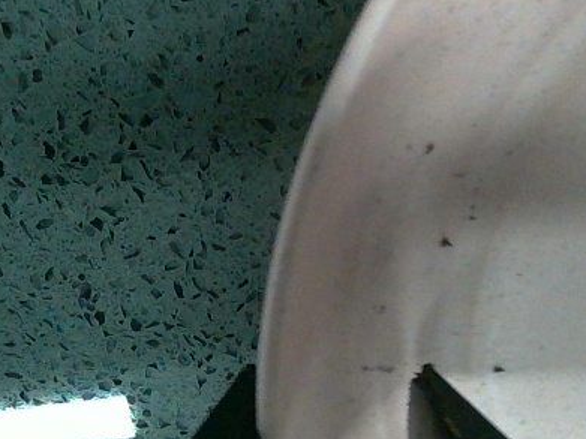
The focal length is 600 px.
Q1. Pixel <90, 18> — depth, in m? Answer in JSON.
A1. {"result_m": 0.095}

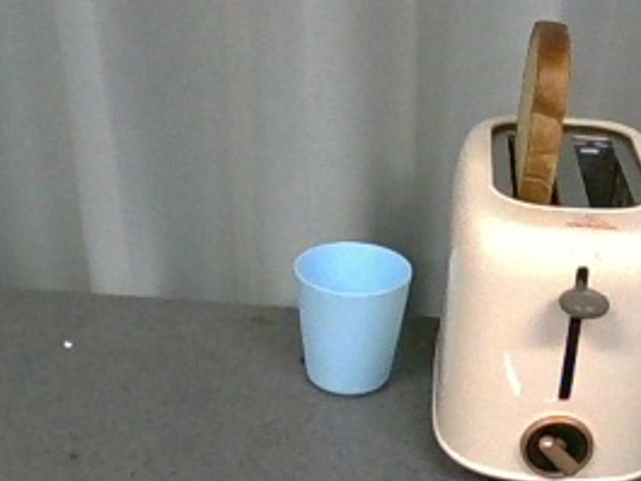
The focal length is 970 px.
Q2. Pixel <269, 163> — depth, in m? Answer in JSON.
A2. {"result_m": 0.723}

